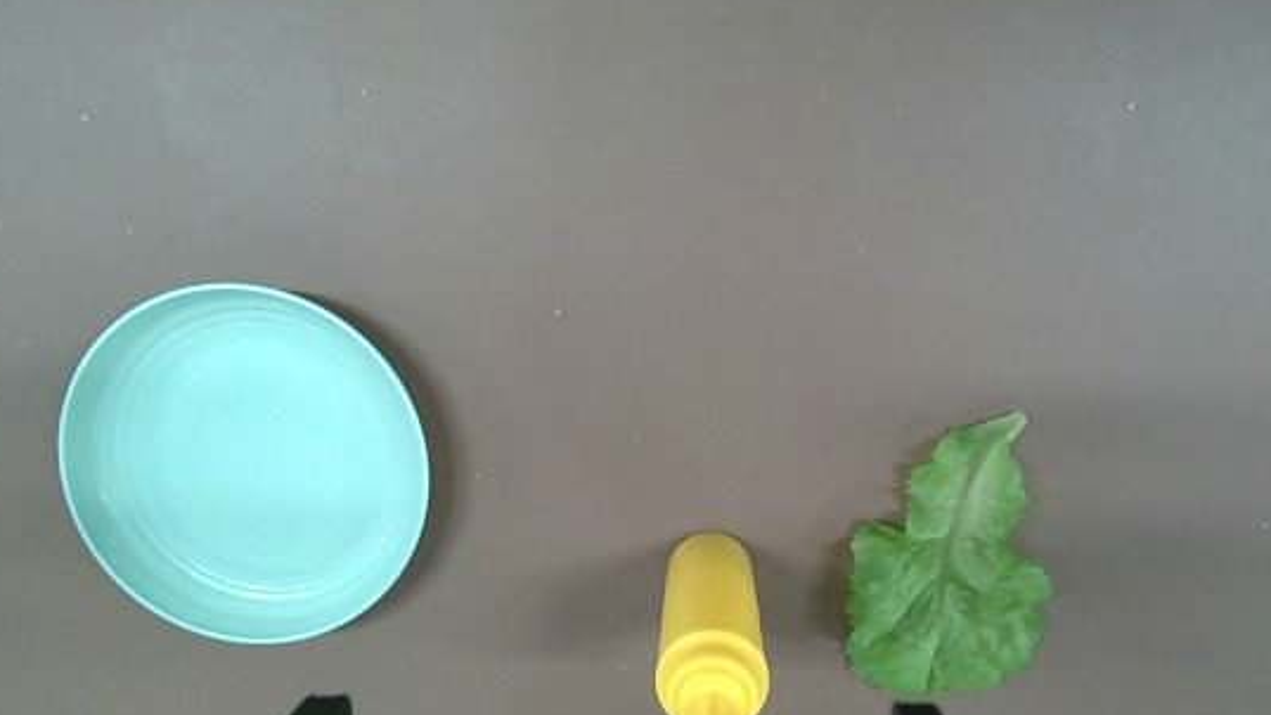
Quick check: the mint-green plate wider than 3.8 inches? Write 1 for yes and 0 for no.
1
the depth at the mint-green plate? No need to be exact.
Approximately 20 inches
The leaf and the yellow squeeze bottle: which one is nearer to the camera?
The yellow squeeze bottle
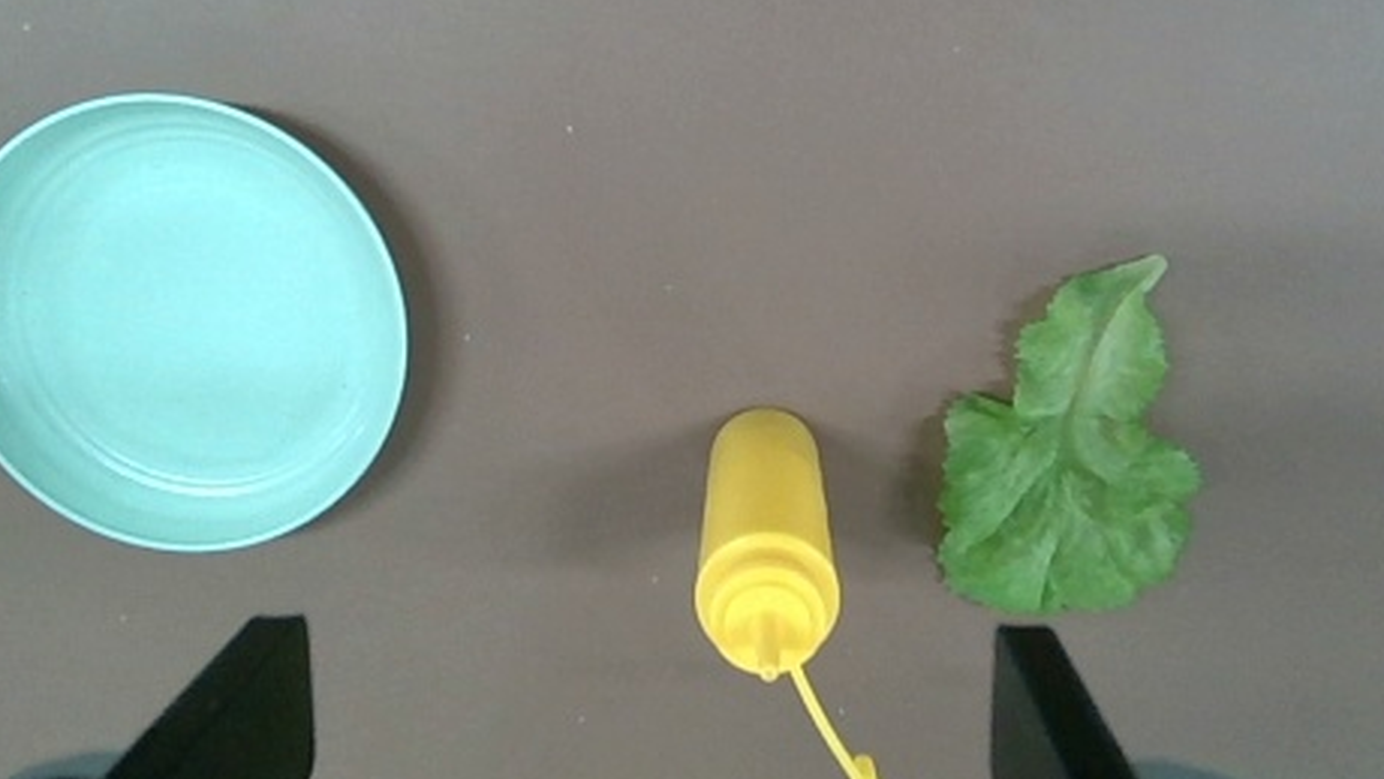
the depth at the mint-green plate? No need to be exact.
Approximately 20 inches
The leaf and the yellow squeeze bottle: which one is nearer to the camera?
The yellow squeeze bottle
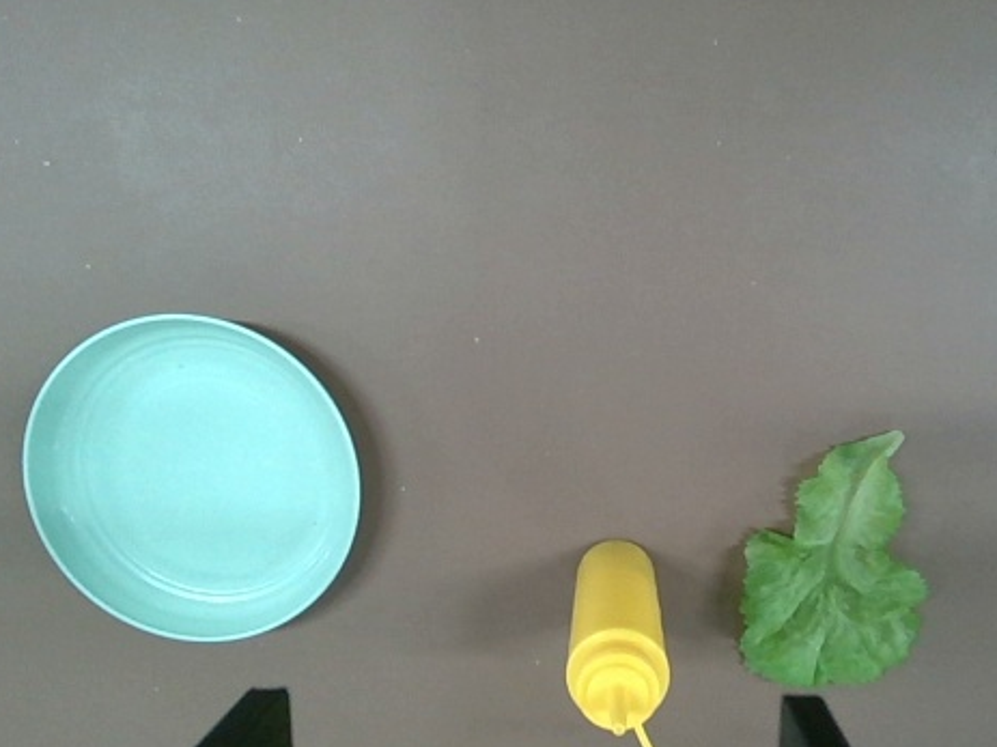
the depth at the leaf? No need to be exact.
Approximately 20 inches
The yellow squeeze bottle and the mint-green plate: which one is nearer to the camera?
The yellow squeeze bottle
